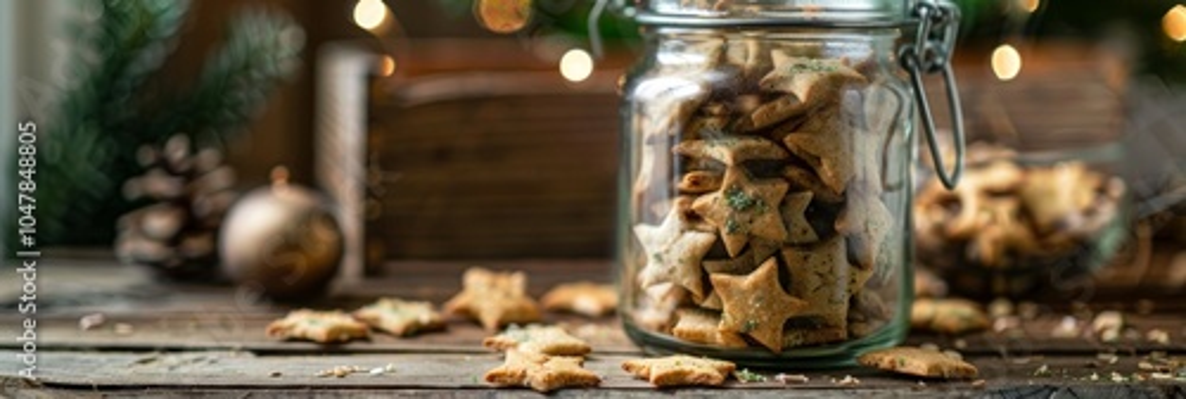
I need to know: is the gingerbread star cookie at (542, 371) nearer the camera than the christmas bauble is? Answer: yes
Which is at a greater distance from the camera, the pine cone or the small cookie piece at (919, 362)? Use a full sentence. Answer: As for the pine cone and the small cookie piece at (919, 362), the farther away is the pine cone.
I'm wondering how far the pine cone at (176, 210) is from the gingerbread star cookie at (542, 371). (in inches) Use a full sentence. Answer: The distance of the gingerbread star cookie at (542, 371) from the pine cone at (176, 210) is about 13.1in.
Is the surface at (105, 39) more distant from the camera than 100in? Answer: no
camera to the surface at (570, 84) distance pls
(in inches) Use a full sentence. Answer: The z-distance from the camera to the surface at (570, 84) is 45.2in.
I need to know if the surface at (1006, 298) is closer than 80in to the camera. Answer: yes
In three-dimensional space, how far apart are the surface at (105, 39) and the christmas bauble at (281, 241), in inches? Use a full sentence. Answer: The Euclidean distance from the surface at (105, 39) to the christmas bauble at (281, 241) measures 7.3in.
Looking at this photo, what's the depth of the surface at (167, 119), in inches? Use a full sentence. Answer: The camera's distance to the surface at (167, 119) comes out to 46.4in.
